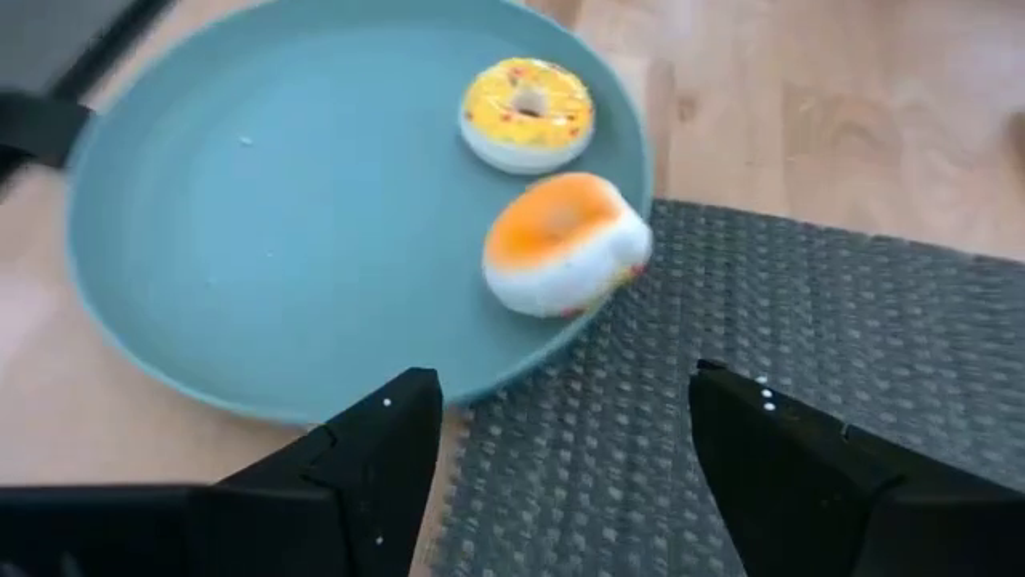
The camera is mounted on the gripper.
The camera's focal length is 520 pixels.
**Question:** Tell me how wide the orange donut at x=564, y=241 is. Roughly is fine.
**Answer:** 5 cm

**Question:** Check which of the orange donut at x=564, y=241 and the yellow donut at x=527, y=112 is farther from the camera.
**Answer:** the yellow donut

